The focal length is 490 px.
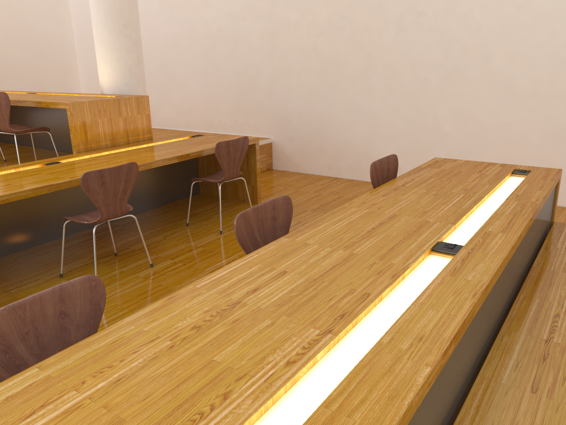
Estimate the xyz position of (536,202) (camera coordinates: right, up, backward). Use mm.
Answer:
(1172, 47, -2263)

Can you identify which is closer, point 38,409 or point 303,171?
point 38,409

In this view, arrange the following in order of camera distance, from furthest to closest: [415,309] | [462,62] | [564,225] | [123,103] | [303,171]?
[303,171] > [462,62] > [123,103] > [564,225] > [415,309]

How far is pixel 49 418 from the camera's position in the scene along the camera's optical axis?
945mm

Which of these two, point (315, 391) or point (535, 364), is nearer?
point (315, 391)

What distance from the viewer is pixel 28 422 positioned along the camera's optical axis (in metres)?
0.94

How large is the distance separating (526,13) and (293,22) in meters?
2.29

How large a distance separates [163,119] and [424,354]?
620 cm

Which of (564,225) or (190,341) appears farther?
(564,225)

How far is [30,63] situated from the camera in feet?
22.8

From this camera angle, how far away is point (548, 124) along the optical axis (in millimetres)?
4129

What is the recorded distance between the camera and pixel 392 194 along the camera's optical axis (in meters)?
2.44

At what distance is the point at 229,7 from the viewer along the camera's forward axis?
5.67m

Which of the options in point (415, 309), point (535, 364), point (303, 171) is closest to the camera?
point (415, 309)

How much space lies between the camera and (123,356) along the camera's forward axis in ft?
3.75

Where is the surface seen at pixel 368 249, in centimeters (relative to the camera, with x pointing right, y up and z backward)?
(31, -13, -175)

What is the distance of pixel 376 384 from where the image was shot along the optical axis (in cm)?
103

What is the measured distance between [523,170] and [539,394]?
1774 millimetres

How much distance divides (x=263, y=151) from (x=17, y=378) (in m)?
4.77

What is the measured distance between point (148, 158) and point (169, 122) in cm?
339

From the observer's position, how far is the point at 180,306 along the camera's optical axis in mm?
1366

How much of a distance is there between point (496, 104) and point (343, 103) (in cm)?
151

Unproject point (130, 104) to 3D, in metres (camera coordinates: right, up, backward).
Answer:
(-1.28, 0.90, -4.10)
